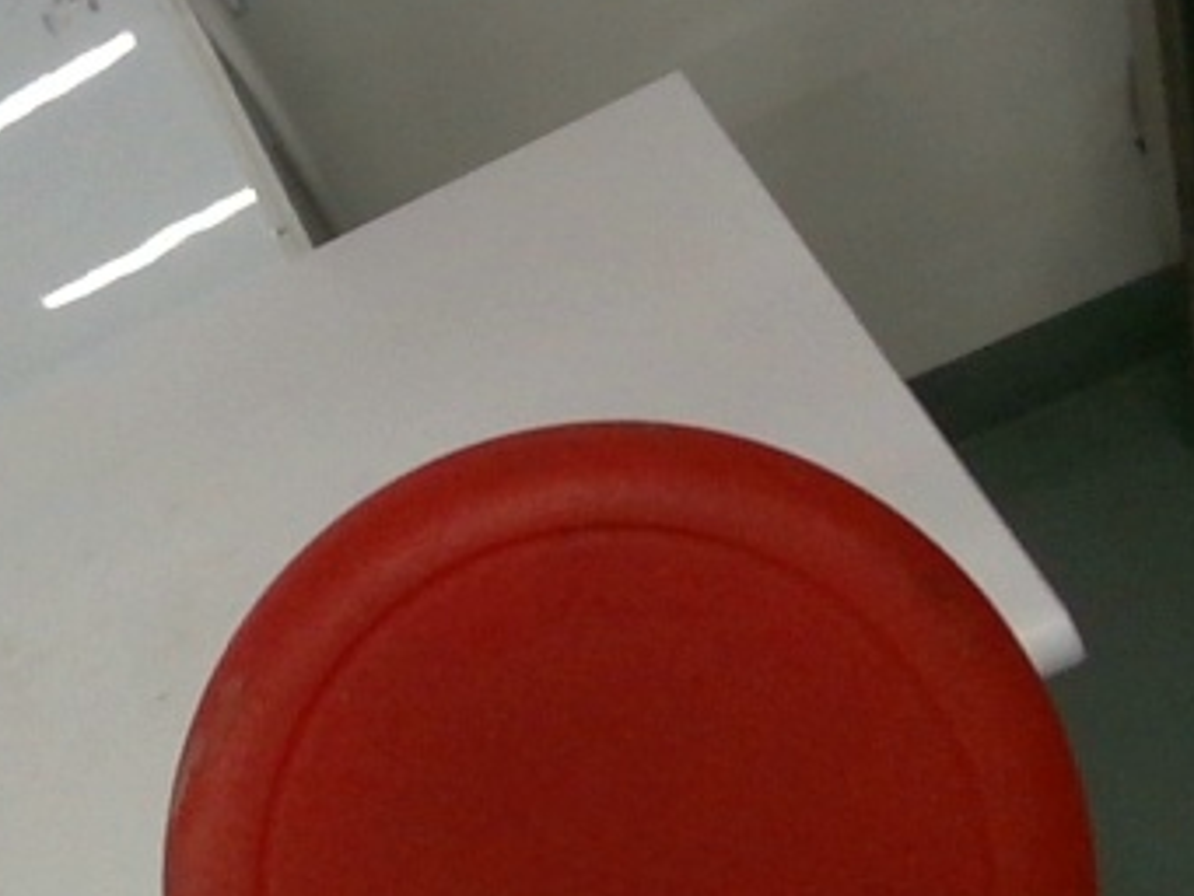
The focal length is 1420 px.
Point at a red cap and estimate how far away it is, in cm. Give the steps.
Pixel: (635, 880)
Edge pixels: (169, 861), (1090, 861)
Span in the image = 1090 - 169 = 921 px
Real span: about 4.2 cm
Distance = focal length * real span / span in the image = 1420 * 4.2 / 921 = 6.5 cm
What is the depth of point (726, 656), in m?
0.065
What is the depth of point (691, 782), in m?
0.065
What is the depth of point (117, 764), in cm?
60.1
